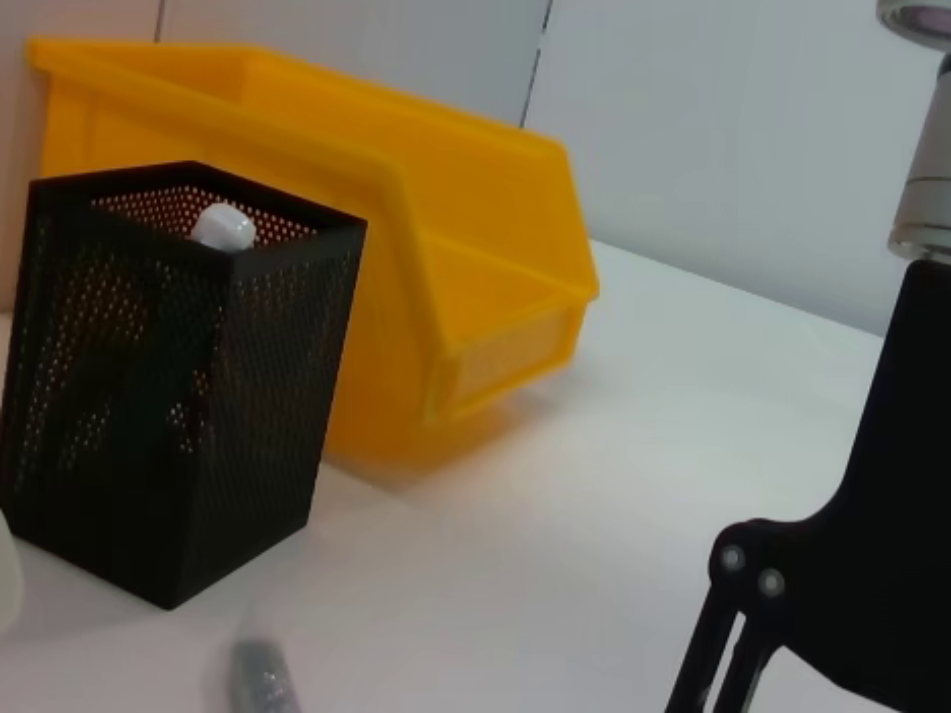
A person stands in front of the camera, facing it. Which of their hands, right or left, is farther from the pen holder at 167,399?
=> left
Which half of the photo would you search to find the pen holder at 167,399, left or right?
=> left
